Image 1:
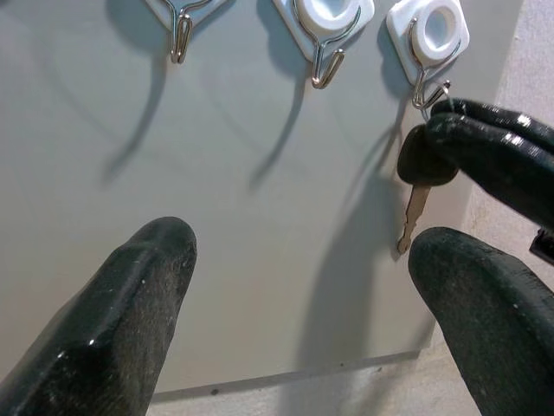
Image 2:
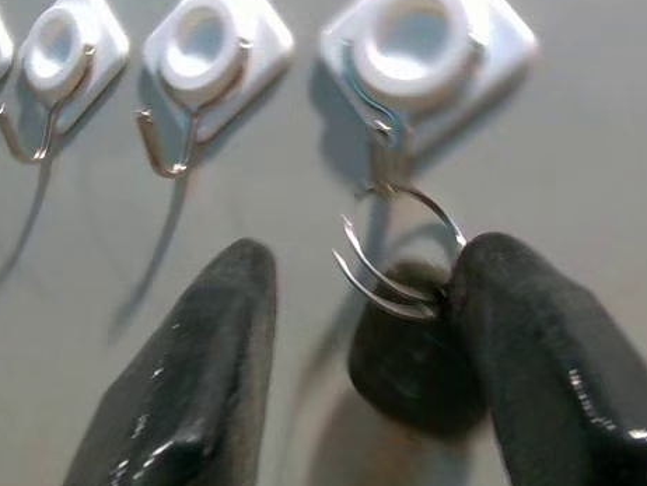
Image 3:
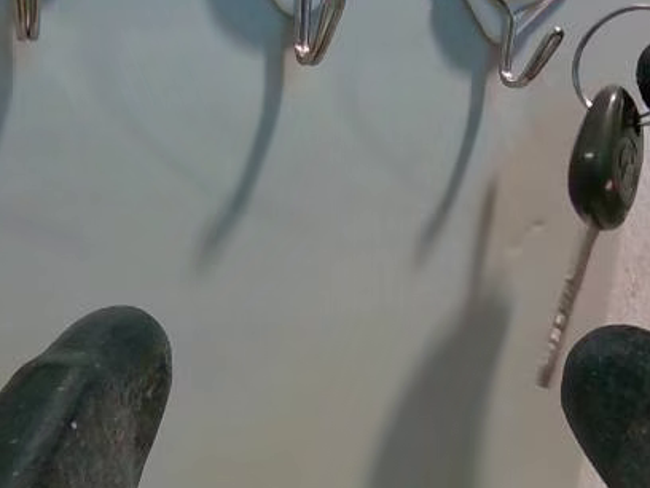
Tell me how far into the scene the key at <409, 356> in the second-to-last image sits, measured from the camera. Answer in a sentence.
I'd say 11.5 centimeters.
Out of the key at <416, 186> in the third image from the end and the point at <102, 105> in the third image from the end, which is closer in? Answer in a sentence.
The point at <102, 105> in the third image from the end is closest.
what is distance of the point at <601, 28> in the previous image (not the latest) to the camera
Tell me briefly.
Roughly 10.9 centimeters.
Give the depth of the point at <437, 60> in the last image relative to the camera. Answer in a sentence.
I'd estimate 18.0 centimeters.
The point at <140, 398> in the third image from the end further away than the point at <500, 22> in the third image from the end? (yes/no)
No.
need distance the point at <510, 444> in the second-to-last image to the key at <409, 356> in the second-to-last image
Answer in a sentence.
My estimate is 3.7 centimeters.
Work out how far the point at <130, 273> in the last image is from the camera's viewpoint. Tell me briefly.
Around 15.7 centimeters.
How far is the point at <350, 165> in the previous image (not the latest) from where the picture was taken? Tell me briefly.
13.2 centimeters.
